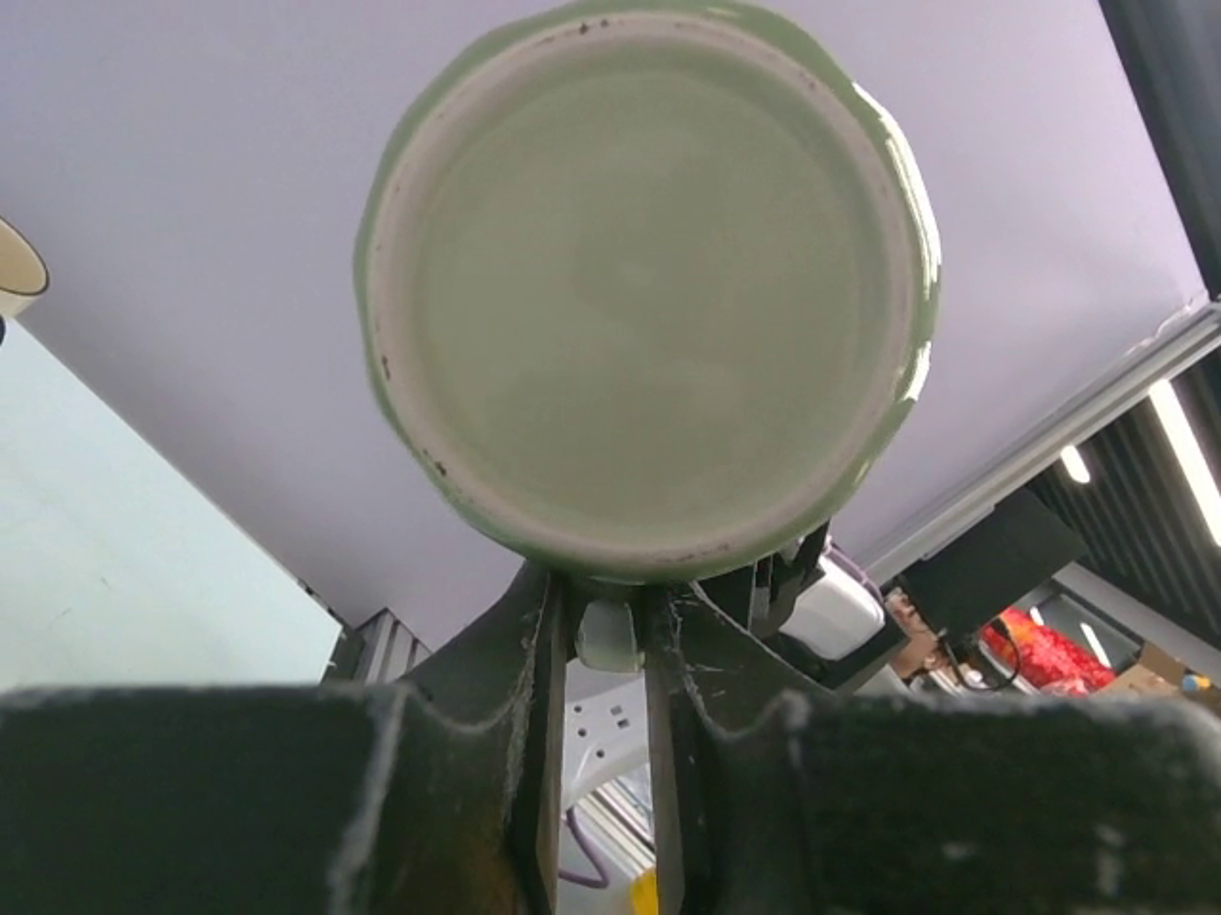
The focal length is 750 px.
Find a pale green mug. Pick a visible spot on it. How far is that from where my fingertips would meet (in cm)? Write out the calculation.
Where the fingertips would meet: at (608, 552), depth ≈ 14.9 cm
Pale green mug: at (651, 248), depth ≈ 10.4 cm
Forward = object depth - fingertip depth = 10.4 - 14.9 = -4.5 cm
Right of the fingertips ≈ 0.7 cm
Down from the fingertips ≈ -4.8 cm
Total distance = sqrt(forward^2 + right^2 + down^2) = sqrt((-4.5)^2 + 0.7^2 + (-4.8)^2) = 6.6 cm
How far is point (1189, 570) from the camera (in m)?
3.427
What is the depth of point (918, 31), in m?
0.681
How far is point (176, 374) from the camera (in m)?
0.679
